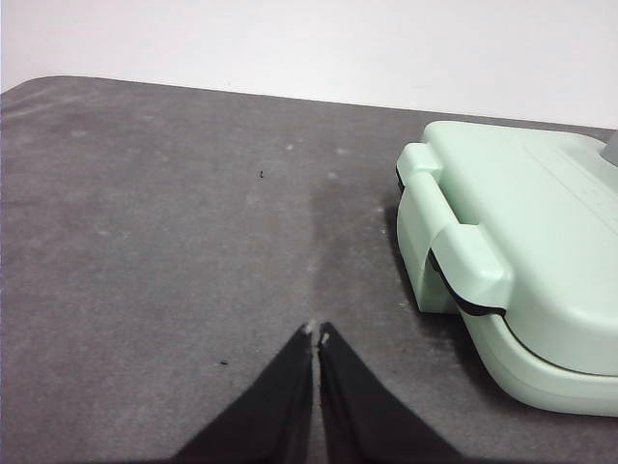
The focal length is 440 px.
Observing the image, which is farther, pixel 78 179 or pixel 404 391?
pixel 78 179

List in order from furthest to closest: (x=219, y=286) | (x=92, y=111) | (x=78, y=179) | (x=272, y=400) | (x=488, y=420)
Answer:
(x=92, y=111)
(x=78, y=179)
(x=219, y=286)
(x=488, y=420)
(x=272, y=400)

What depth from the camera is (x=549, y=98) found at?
0.706 meters

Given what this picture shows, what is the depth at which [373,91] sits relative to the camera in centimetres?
68.9

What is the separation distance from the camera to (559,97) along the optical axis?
2.315 ft

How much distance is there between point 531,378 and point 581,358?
0.99 inches

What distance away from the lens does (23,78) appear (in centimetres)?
65.5

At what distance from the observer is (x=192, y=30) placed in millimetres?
628

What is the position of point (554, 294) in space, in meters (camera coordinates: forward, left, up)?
(0.200, -0.108, -0.028)

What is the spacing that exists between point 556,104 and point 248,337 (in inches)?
26.60

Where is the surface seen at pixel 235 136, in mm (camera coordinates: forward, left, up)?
(528, 98, 115)

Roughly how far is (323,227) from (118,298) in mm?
173

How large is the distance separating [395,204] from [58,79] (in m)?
0.536

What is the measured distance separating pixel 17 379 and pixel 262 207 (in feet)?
0.734

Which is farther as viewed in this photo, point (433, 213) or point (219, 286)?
point (219, 286)

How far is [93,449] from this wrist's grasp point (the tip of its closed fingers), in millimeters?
148

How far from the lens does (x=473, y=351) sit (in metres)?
0.280

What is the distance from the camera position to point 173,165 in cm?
44.7

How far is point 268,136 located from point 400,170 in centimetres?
23.7

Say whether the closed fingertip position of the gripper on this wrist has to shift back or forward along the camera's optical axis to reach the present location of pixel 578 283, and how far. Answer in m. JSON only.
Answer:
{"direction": "forward", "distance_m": 0.082}

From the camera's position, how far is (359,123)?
2.038 ft

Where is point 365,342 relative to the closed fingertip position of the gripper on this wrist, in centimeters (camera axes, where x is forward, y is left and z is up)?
(15.2, -3.0, -4.0)

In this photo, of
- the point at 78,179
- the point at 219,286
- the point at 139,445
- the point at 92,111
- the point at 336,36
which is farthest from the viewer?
the point at 336,36

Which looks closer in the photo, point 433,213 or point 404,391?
point 404,391

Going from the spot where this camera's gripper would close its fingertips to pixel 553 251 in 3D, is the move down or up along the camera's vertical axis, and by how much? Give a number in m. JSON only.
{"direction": "up", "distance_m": 0.020}

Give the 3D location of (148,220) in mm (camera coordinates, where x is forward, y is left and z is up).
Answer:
(360, 137, 9)

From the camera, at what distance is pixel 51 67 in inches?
25.51
